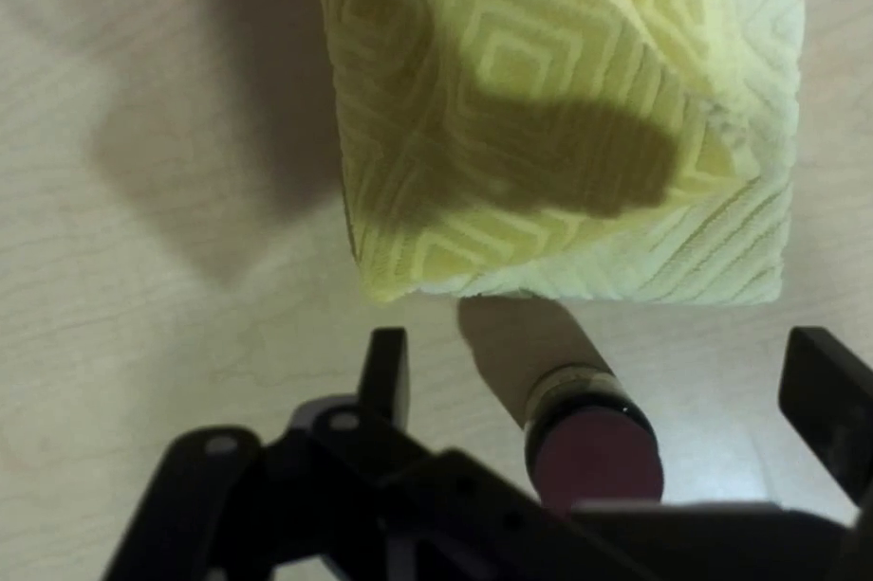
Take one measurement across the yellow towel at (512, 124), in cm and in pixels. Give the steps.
Actual span ≈ 18.1 cm
Endpoints: (340, 124), (796, 124)
Span in pixels = 796 - 340 = 456 px
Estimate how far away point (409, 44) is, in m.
0.274
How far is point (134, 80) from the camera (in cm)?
31.6
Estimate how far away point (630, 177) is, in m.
0.247
